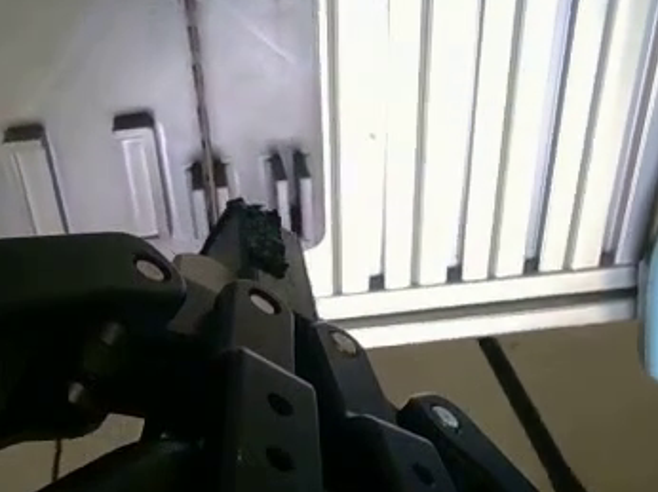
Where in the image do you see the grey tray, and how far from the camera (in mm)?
(67,40), 295 mm

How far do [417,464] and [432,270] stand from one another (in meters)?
0.299

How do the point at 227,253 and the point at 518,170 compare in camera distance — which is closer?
the point at 227,253

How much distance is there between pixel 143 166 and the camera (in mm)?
321

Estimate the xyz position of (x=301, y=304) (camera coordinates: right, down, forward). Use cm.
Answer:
(-0.5, 1.1, 13.5)

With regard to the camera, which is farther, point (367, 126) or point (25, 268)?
point (367, 126)

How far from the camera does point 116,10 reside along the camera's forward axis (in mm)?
293

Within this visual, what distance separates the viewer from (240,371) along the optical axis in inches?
3.69

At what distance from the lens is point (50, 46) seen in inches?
11.60

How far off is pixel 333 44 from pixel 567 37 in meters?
0.102

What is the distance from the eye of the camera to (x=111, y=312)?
99 millimetres

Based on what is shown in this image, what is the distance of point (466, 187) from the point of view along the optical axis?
14.60 inches

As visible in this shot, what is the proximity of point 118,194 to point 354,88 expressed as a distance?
0.374ft

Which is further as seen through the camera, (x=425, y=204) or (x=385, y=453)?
(x=425, y=204)

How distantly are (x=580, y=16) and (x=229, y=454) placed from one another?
1.003 feet

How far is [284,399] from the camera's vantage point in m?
0.093

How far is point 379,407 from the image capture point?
112 mm

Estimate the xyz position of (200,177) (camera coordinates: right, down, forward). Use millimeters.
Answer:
(-57, -30, 332)
